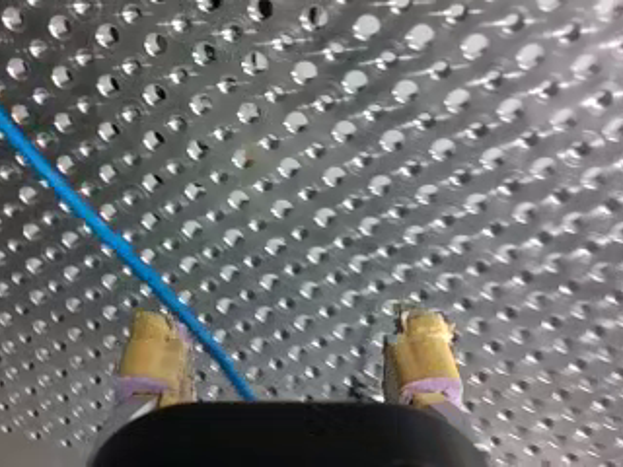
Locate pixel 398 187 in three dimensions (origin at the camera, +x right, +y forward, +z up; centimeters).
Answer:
(3.6, 24.7, 1.9)

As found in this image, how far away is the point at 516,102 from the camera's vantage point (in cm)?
22.5

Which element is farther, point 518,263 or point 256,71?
point 518,263

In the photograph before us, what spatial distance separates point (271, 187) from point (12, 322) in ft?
0.558

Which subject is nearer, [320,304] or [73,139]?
[73,139]

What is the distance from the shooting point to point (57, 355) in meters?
0.319

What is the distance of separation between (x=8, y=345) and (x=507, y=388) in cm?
26.7

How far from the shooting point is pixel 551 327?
0.891 ft

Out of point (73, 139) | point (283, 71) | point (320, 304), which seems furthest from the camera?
point (320, 304)

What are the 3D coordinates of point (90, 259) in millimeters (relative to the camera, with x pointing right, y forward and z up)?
(-110, 287, -13)

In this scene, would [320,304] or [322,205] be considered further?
[320,304]

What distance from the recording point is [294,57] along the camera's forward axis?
0.227 metres

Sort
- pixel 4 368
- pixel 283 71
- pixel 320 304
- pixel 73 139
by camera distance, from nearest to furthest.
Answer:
pixel 283 71 → pixel 73 139 → pixel 320 304 → pixel 4 368

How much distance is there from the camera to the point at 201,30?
0.742 feet

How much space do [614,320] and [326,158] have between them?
0.480ft

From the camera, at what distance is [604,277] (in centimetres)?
25.7

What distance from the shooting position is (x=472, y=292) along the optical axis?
0.878 ft

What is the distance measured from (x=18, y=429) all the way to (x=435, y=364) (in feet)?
1.061

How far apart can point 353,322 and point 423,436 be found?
20.1 centimetres

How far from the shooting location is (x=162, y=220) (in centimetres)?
27.0

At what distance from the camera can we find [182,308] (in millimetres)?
291

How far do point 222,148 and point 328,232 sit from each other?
0.193 feet

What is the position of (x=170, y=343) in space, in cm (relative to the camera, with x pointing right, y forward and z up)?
(-3.1, 12.9, -2.5)
